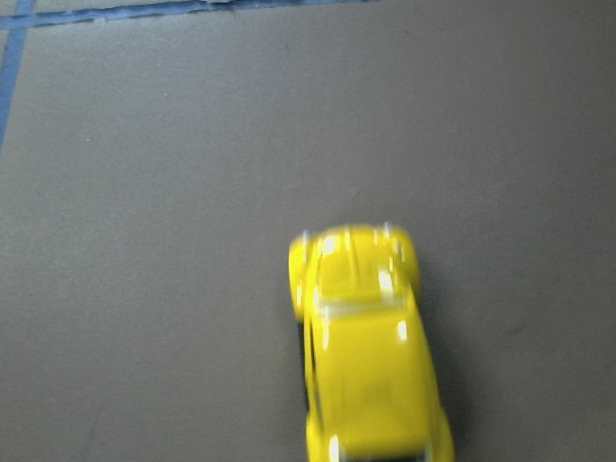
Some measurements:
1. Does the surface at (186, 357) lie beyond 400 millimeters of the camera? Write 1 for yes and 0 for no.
0
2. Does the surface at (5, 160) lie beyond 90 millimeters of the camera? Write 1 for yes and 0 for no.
1
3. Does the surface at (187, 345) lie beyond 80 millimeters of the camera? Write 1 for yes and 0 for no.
1
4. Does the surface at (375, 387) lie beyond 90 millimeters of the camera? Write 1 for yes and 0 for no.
1
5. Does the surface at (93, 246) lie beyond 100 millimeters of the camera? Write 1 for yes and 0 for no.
1
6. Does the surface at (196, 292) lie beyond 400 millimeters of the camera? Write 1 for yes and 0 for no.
0
